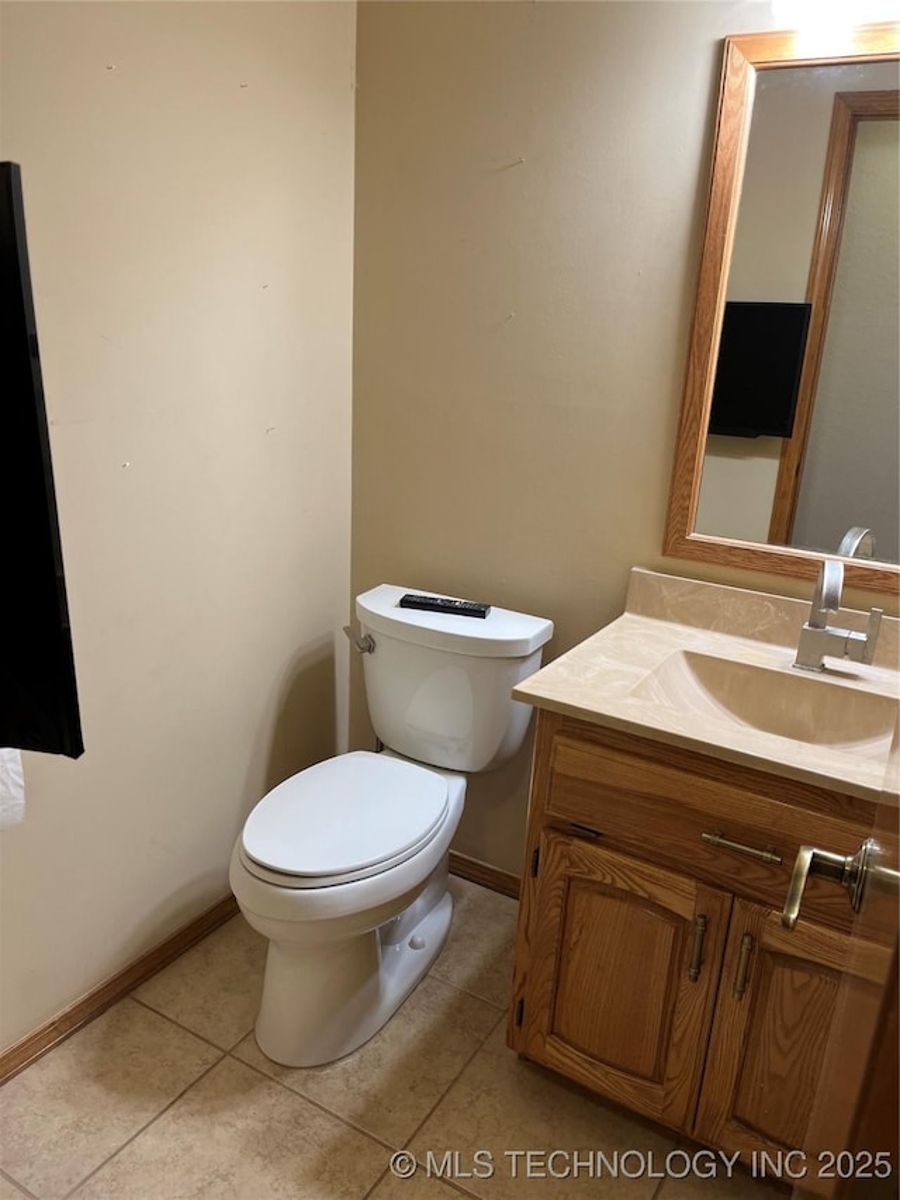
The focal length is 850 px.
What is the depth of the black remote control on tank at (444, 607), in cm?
188.9
